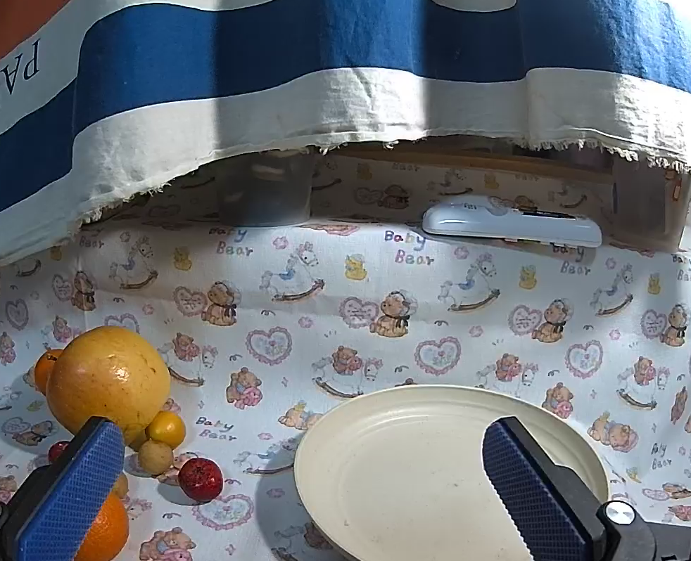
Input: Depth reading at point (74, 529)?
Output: 6.6 centimetres.
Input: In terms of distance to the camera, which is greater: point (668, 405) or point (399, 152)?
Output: Point (399, 152).
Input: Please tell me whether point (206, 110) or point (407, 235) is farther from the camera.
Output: Point (407, 235).
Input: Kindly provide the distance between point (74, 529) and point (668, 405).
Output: 41.7 centimetres.
